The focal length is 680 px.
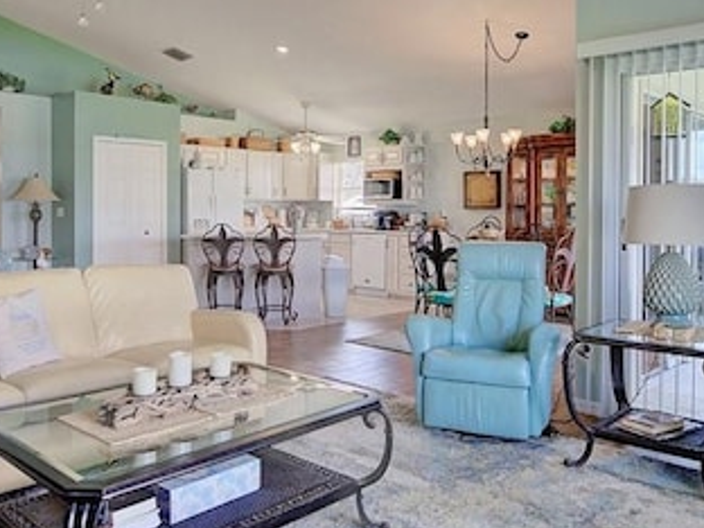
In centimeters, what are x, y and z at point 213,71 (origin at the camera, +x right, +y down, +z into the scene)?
(-177, -246, 844)

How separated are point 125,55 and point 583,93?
638 centimetres

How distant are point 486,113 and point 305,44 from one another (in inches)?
94.5

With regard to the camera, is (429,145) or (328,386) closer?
(328,386)

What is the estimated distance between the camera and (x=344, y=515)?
8.96 ft

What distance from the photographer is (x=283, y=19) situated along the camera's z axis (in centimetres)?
663

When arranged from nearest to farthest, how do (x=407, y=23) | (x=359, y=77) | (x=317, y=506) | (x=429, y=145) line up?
(x=317, y=506) → (x=407, y=23) → (x=359, y=77) → (x=429, y=145)

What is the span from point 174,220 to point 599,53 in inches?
243

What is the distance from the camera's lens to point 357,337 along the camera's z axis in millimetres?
6492

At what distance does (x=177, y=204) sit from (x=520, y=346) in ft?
19.6

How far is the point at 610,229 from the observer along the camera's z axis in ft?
13.3

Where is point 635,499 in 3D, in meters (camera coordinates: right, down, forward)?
(1.17, 0.97, 2.96)

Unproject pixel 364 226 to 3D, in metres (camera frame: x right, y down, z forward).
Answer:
(0.17, -0.58, 10.31)

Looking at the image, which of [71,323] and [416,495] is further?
[71,323]

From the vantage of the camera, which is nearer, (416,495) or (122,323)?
(416,495)

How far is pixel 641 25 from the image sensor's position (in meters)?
3.82

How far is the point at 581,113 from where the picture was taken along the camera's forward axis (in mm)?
4168

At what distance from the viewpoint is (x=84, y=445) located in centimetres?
211

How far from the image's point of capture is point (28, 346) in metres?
3.11

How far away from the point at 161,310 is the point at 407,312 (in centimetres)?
461

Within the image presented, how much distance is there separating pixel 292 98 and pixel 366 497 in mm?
6989

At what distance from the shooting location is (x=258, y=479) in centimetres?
251

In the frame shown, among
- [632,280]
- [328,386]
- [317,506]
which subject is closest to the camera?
[317,506]
